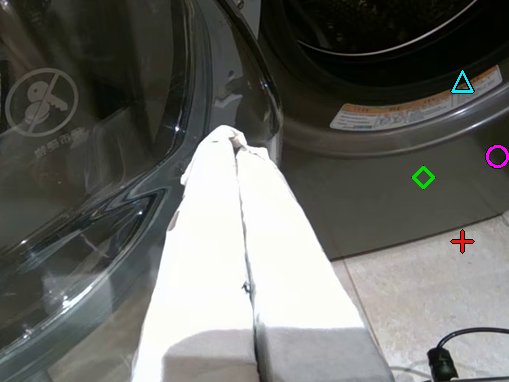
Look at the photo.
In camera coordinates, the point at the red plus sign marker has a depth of 0.999m.
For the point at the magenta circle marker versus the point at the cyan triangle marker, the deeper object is the point at the magenta circle marker.
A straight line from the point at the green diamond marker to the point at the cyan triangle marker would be 0.162m long.
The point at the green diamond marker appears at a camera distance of 0.804m.
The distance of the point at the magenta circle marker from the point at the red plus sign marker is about 0.230m.
